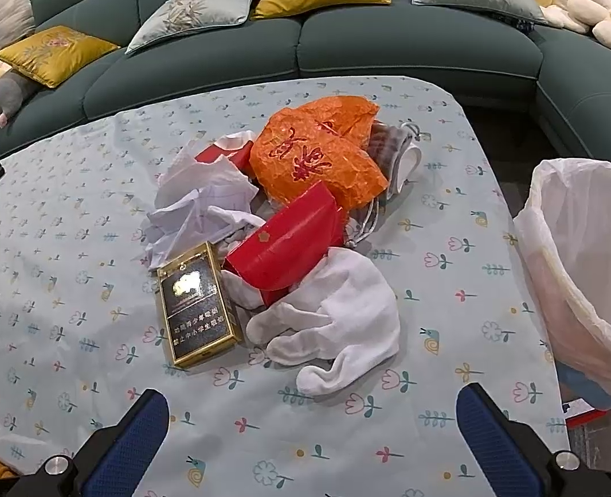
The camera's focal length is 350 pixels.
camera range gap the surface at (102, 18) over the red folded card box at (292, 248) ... 91 cm
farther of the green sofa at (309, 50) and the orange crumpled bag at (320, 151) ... the green sofa
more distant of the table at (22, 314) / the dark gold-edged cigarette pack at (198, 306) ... the table
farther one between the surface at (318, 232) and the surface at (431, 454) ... the surface at (318, 232)
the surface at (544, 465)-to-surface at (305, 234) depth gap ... 19 cm
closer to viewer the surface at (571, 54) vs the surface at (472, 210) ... the surface at (472, 210)
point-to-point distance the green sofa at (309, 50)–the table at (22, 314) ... 86 cm
